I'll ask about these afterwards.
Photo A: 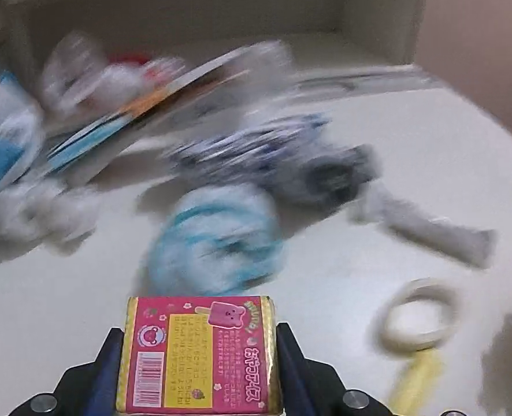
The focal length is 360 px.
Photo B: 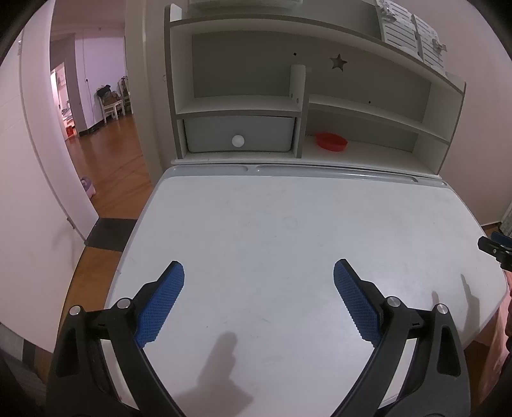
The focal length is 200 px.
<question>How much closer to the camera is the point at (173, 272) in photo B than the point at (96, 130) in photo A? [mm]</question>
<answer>118 millimetres</answer>
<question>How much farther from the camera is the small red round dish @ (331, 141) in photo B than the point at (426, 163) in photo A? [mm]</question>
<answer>165 millimetres</answer>
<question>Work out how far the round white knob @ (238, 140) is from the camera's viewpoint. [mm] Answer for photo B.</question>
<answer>roughly 375 millimetres</answer>
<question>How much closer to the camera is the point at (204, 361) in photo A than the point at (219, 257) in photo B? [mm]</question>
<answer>125 millimetres</answer>
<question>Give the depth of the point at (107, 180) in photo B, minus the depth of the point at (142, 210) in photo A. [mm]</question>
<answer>1312 millimetres</answer>
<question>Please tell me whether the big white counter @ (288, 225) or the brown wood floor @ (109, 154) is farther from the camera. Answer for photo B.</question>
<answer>the brown wood floor</answer>
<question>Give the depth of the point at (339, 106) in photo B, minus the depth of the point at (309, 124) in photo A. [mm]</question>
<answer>79 millimetres</answer>
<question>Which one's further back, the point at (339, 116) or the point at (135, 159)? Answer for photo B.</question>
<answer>the point at (135, 159)</answer>
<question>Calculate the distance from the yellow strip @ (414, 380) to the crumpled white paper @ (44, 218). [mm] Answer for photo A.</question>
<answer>roughly 221 millimetres</answer>
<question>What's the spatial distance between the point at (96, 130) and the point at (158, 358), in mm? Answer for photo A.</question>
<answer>roughly 168 millimetres</answer>
